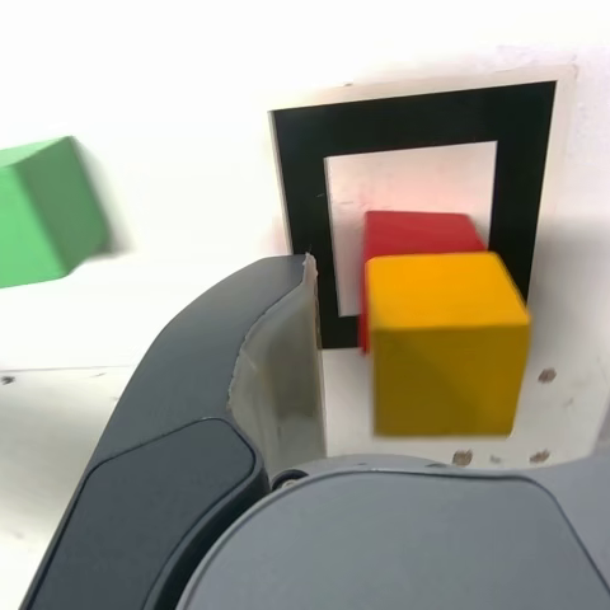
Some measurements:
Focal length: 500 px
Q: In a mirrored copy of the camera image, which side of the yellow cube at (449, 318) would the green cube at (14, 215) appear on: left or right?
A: right
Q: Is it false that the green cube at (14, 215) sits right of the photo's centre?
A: yes
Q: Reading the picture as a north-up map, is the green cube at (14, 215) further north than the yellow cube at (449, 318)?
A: yes
